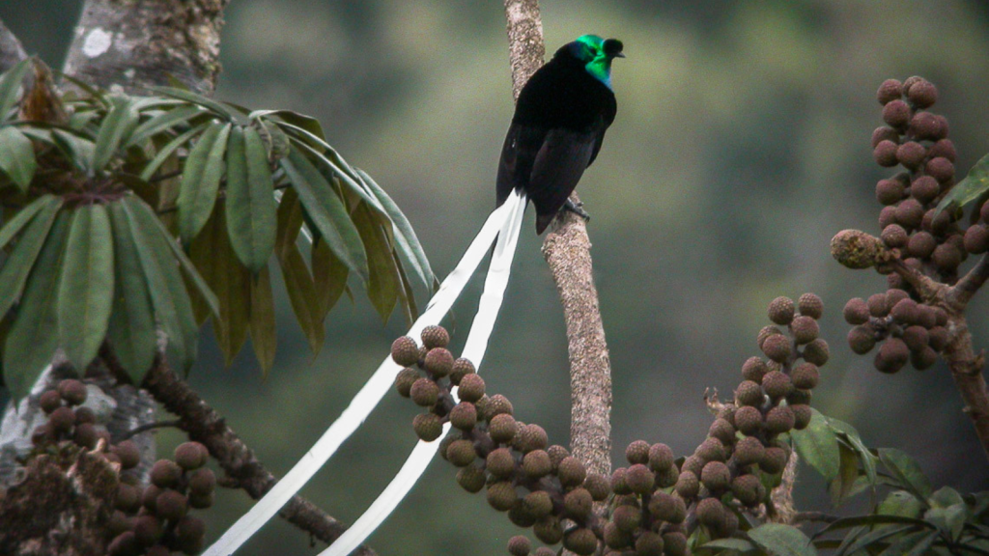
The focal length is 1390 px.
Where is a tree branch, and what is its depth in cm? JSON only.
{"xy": [235, 453], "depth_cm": 128.5}
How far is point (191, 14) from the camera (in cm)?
173.1
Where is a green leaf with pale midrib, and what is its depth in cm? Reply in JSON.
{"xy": [86, 286], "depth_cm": 113.1}
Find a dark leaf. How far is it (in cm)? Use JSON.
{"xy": [130, 304], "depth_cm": 115.1}
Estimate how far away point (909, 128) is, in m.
1.38
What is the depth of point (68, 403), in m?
1.32
